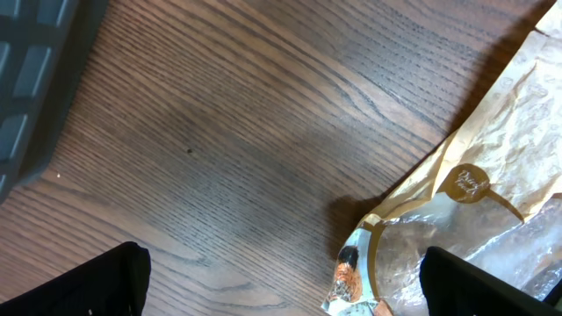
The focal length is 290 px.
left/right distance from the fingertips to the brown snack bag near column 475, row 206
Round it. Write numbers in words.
Right by eleven centimetres
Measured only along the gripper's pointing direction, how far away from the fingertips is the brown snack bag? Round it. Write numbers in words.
Six centimetres
